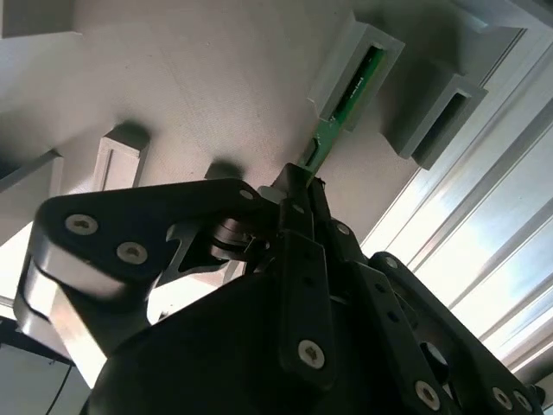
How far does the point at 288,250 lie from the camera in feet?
0.301

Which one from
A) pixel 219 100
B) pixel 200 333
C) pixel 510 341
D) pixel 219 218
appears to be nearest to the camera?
pixel 200 333

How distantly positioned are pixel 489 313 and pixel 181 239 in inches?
8.38

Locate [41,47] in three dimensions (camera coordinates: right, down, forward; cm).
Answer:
(-9.7, -6.5, 14.0)

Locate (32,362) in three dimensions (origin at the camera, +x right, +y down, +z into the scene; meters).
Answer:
(-0.997, 0.648, 1.389)

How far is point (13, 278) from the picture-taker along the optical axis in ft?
0.727

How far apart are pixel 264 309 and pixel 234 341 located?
0.042 feet

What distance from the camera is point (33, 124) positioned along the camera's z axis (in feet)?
0.519

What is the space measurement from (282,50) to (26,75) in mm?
111

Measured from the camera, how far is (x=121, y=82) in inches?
5.76

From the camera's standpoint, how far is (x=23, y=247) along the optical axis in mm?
207

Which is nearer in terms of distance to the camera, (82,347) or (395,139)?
(82,347)

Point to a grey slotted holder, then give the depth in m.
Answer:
(359, 47), 0.116 m

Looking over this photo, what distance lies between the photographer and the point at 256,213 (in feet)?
0.387

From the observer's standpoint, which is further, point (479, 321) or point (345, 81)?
point (479, 321)

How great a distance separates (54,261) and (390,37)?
0.116m

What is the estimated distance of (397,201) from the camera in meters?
0.178

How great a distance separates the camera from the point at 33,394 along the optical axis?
1.347 meters
